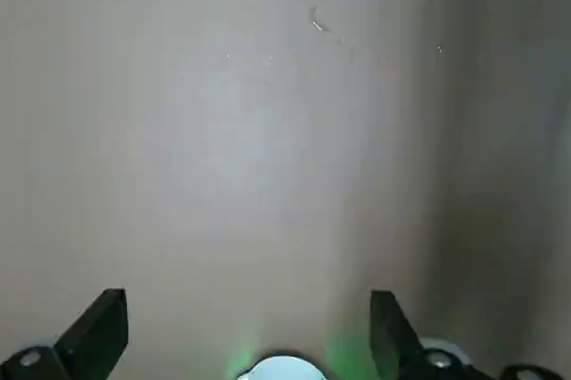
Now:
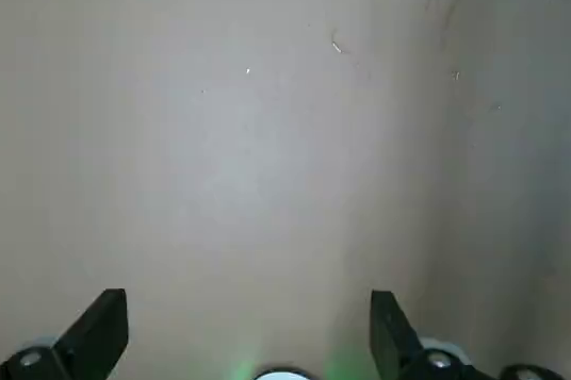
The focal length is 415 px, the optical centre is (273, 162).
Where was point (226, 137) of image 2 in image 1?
[211, 125]
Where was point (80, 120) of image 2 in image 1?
[63, 115]
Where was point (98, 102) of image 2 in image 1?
[80, 96]
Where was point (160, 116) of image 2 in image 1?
[143, 107]
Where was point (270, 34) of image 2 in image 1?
[248, 16]
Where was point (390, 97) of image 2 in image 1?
[375, 75]
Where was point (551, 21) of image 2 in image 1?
out of view
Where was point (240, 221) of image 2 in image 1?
[231, 209]
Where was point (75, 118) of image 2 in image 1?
[58, 113]
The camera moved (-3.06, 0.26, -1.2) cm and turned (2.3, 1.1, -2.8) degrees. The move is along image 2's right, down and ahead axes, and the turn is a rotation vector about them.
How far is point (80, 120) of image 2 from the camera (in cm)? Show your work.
Match in image 1: (63, 115)
Lens distortion: small
With the camera's turn undone = (63, 115) rotated by (-2.3, -1.1, 2.8) degrees = (56, 121)
Shift in x = 56 - 80 = -24 px
Pixels from centre = 56 - 273 = -217 px
Depth = (focal length × move right - pixels from centre × move ahead) / shift = (415 × (-3.06) - (-217) × (-1.2)) / (-24) = (-1269.9 - 260.4) / (-24) = -1530.3 / (-24) = 63.8 cm
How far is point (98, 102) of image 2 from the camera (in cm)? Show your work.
Match in image 1: (80, 96)
Lens distortion: small
With the camera's turn undone = (80, 96) rotated by (-2.3, -1.1, 2.8) degrees = (74, 103)
Shift in x = 74 - 98 = -24 px
Pixels from centre = 74 - 273 = -199 px
Depth = (focal length × move right - pixels from centre × move ahead) / shift = (415 × (-3.06) - (-199) × (-1.2)) / (-24) = (-1269.9 - 238.8) / (-24) = -1508.7 / (-24) = 62.9 cm
